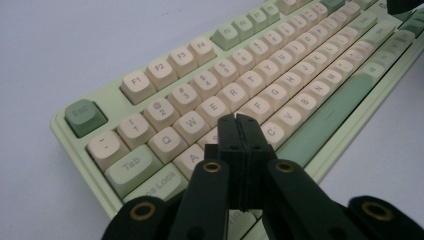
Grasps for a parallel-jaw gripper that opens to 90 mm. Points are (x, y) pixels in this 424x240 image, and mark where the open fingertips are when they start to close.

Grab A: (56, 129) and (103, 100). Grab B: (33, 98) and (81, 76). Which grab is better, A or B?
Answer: A

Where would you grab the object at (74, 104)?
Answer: [[50, 133], [111, 98]]

